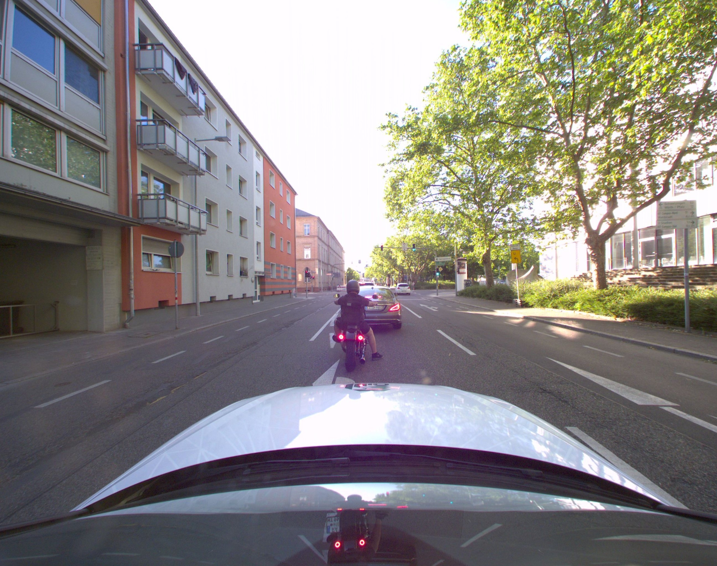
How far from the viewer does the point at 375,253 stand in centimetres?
7434

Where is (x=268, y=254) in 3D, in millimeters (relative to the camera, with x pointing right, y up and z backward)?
(-8205, 2329, -23171)

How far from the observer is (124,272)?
31.2 feet

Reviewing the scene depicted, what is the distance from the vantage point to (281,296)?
26.9 m

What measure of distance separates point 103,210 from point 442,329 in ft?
35.4

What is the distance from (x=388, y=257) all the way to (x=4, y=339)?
72646mm

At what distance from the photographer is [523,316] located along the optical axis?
1172cm

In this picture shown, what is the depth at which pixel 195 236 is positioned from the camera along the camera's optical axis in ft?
43.5

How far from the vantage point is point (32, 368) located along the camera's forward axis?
5.45 metres

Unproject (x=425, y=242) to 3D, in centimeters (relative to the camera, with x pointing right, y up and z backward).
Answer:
(1142, 708, -4952)

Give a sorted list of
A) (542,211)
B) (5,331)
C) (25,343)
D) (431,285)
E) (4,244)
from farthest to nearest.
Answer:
1. (431,285)
2. (542,211)
3. (4,244)
4. (5,331)
5. (25,343)

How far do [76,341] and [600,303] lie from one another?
1735 centimetres

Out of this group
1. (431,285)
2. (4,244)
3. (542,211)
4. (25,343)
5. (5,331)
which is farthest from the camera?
(431,285)

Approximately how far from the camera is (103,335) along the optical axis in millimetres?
8561

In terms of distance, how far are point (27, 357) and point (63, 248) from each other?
484 cm

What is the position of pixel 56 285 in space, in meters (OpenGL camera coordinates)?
(-10.39, -0.15, -9.07)

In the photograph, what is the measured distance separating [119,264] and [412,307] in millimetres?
13806

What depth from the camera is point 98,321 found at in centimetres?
889

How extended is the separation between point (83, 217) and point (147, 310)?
4.14 metres

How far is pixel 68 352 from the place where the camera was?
650 centimetres

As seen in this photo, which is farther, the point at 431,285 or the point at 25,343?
the point at 431,285

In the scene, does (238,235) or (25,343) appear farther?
(238,235)

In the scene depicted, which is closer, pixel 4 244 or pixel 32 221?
pixel 32 221
